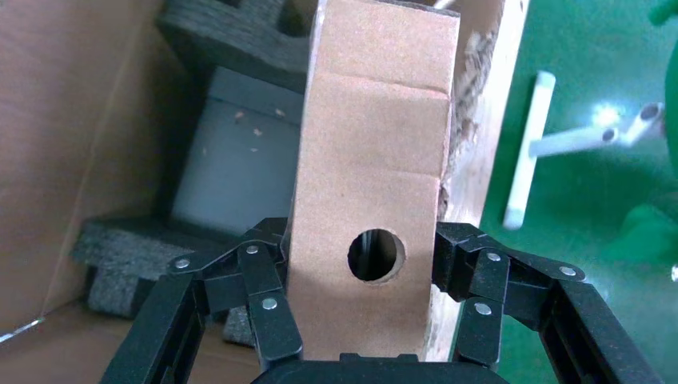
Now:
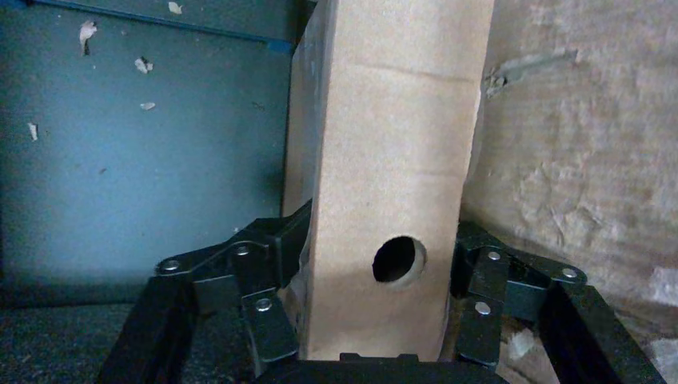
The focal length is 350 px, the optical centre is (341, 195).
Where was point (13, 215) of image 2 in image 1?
[183, 187]
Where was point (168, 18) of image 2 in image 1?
[274, 114]
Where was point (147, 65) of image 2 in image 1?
[259, 131]
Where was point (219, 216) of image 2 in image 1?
[272, 211]
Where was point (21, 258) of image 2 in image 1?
[179, 208]
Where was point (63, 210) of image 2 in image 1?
[204, 190]
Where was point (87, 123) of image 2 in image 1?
[226, 153]
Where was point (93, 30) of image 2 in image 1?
[241, 114]
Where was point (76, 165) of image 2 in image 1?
[216, 170]
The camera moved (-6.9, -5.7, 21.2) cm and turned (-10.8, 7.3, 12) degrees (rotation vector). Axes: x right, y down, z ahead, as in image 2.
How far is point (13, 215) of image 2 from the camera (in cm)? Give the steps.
Match in image 1: (183, 187)
Lens distortion: small
With the camera's turn undone = (183, 187) rotated by (10.8, -7.3, -12) degrees = (118, 159)
Shift in x = 118 − 13 = 105 px
Pixels from centre = 118 − 341 = -223 px
Depth = (focal length × move right − pixels from centre × move ahead) / shift = (350 × (-6.9) − (-223) × 21.2) / 105 = (-2415 − (-4727.6)) / 105 = 2312.6 / 105 = 22.0 cm
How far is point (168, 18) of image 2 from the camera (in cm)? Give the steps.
Match in image 1: (274, 114)
Lens distortion: small
With the camera's turn undone = (274, 114) rotated by (10.8, -7.3, -12) degrees = (196, 59)
Shift in y = 59 − 18 = 41 px
Pixels from centre = 59 − 195 = -136 px
Depth = (focal length × move down − pixels from centre × move ahead) / shift = (350 × (-5.7) − (-136) × 21.2) / 41 = (-1995 − (-2883.2)) / 41 = 888.2 / 41 = 21.7 cm
